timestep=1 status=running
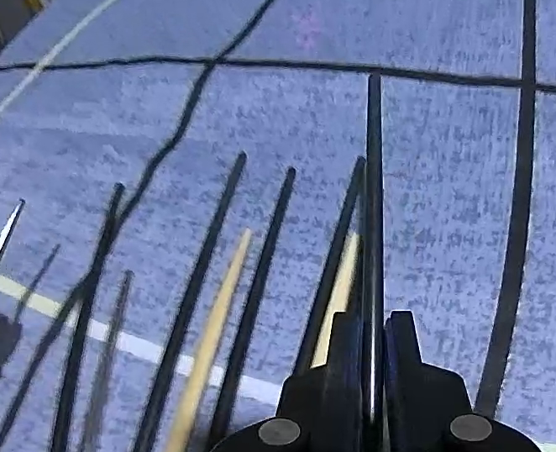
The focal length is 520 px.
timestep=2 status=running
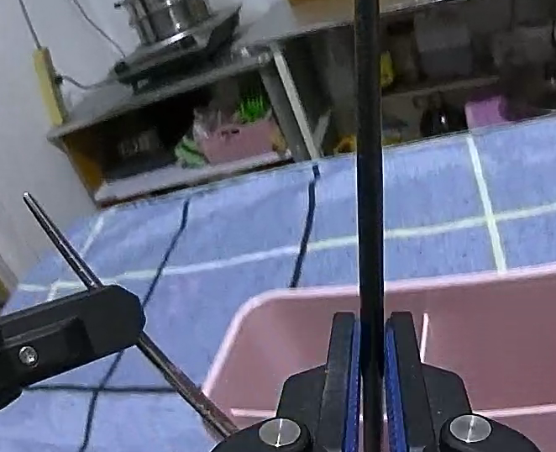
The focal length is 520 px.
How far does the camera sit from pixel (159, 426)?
0.361 metres.

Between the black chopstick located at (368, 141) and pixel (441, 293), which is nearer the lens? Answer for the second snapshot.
The black chopstick located at (368, 141).

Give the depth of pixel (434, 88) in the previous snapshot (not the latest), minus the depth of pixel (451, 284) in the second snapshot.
0.040 metres.

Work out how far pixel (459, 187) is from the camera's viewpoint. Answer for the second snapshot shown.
0.455 metres.

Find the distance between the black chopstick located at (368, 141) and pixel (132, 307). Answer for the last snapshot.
0.088 metres.

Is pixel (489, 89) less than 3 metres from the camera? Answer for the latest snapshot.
Yep.

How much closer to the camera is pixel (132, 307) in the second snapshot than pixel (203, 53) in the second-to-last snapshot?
0.141 metres.

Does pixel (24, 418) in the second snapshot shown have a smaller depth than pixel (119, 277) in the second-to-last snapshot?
Nope.

